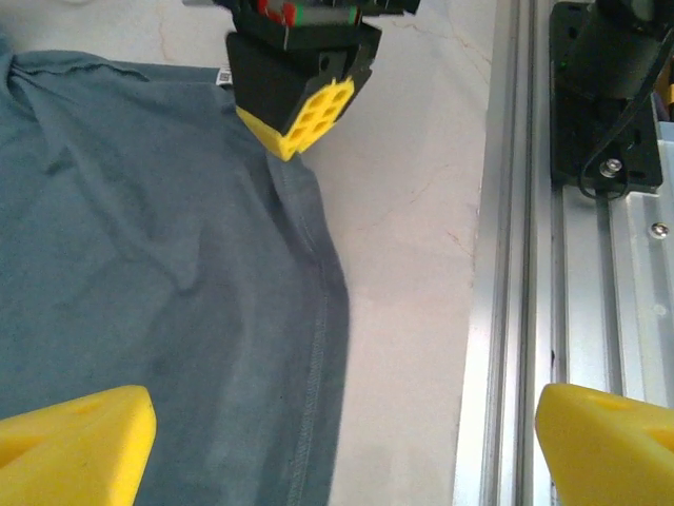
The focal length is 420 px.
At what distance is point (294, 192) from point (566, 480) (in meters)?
0.24

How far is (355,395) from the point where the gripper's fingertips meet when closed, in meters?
0.14

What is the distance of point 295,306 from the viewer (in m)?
0.25

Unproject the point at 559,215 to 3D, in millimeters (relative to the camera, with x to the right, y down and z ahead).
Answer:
(148, -25, 274)

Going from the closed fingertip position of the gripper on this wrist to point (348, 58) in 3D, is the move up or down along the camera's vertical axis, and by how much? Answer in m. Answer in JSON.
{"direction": "up", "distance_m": 0.127}

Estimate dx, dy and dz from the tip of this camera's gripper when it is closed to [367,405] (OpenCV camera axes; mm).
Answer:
(15, 49, 133)

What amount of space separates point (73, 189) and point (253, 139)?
13.8cm

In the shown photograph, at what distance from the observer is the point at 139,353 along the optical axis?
245 millimetres

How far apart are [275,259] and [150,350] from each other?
9.2cm

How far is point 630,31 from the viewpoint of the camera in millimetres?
258

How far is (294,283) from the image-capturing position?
0.856 feet

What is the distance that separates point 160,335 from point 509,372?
0.668 feet

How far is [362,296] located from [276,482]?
111 mm

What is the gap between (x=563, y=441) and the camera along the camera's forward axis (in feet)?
0.28

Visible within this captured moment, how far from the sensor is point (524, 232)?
270 mm

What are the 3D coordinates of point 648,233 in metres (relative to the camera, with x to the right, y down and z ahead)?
(0.200, -0.012, 0.264)

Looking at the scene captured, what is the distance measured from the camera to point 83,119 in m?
0.34

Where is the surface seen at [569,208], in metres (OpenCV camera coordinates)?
(0.155, -0.030, 0.276)

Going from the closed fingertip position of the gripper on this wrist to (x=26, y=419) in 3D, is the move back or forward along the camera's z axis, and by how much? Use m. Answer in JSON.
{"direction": "back", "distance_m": 0.018}

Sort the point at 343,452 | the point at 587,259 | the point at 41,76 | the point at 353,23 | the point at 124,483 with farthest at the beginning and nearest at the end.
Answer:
1. the point at 41,76
2. the point at 587,259
3. the point at 343,452
4. the point at 353,23
5. the point at 124,483

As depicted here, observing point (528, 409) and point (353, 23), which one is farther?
point (528, 409)

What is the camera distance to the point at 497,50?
355mm

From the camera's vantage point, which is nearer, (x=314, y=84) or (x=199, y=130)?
(x=314, y=84)

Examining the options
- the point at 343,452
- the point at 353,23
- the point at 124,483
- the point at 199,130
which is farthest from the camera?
the point at 199,130

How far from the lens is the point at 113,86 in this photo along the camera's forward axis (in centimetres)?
35.5

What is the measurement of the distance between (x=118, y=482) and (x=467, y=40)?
1.303 feet

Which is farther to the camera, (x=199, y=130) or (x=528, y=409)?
(x=199, y=130)
